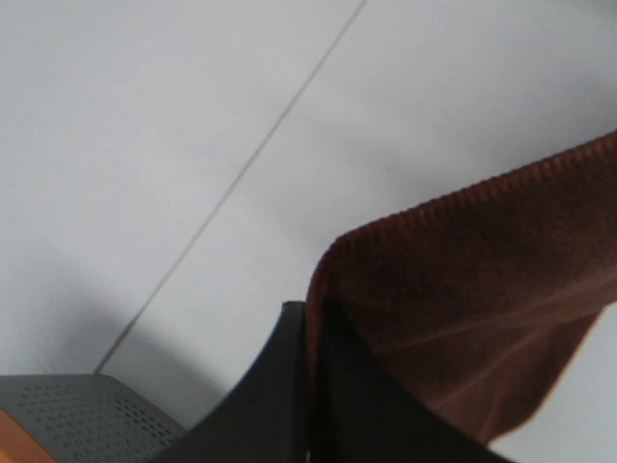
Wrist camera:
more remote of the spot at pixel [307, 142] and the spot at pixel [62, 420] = The spot at pixel [307, 142].
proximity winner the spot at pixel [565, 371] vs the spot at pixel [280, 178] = The spot at pixel [565, 371].
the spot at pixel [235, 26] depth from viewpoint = 54.6 cm.
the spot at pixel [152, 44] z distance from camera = 58.2 cm.
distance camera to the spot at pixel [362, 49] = 48.3 cm.
